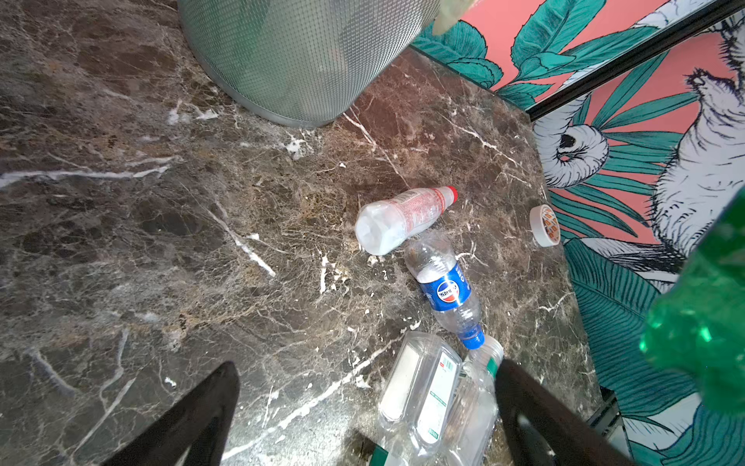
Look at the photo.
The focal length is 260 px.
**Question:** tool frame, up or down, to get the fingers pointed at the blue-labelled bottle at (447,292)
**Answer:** down

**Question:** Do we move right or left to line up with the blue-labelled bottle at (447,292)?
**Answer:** right

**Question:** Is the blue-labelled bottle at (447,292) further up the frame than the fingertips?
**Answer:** yes

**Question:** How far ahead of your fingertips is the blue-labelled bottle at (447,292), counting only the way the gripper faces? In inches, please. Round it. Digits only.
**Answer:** 8

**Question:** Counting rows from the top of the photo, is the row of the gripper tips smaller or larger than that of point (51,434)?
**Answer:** smaller

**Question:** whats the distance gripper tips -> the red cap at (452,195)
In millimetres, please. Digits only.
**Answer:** 357

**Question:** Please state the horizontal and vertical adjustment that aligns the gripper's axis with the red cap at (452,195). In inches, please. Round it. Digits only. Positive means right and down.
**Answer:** 6, 2

